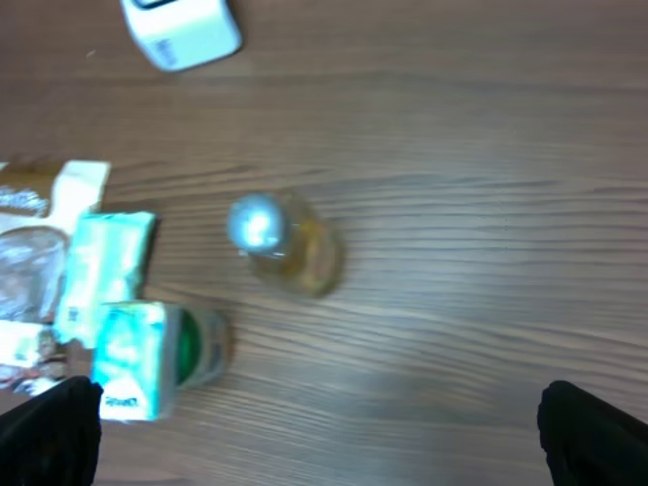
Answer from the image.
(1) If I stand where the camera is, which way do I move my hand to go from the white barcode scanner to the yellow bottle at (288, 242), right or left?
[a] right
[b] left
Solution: a
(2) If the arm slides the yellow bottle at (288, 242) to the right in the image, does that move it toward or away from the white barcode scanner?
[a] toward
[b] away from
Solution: b
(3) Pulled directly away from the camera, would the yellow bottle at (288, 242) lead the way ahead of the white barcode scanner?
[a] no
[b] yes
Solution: a
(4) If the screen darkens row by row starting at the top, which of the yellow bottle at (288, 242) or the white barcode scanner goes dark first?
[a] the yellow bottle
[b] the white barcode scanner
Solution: b
